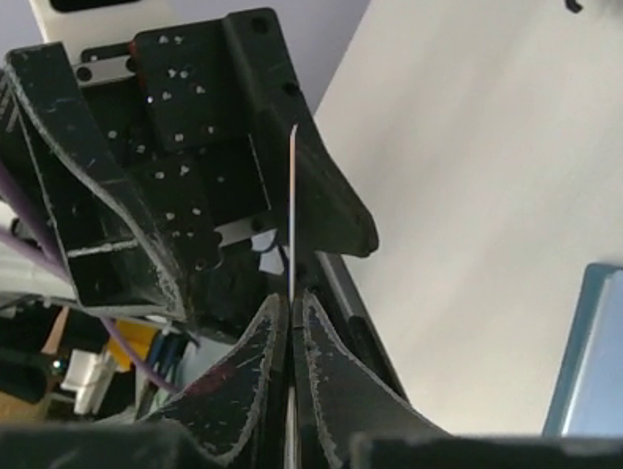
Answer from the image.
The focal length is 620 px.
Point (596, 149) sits 34.7 cm from the camera.
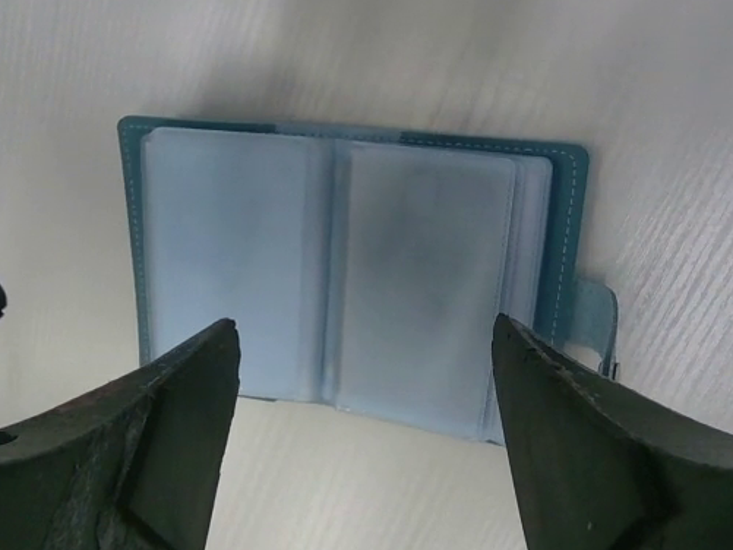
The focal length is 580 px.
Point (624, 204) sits 16.7 cm from the camera.
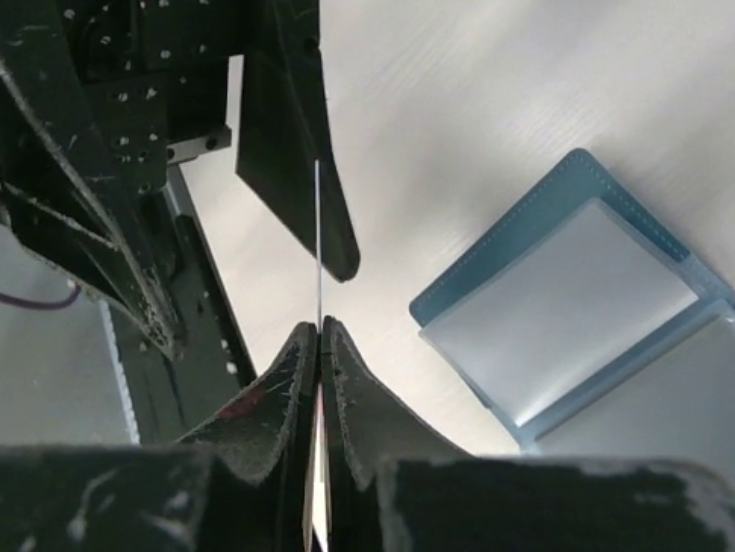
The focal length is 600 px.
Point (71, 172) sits 15.7 cm from the camera.
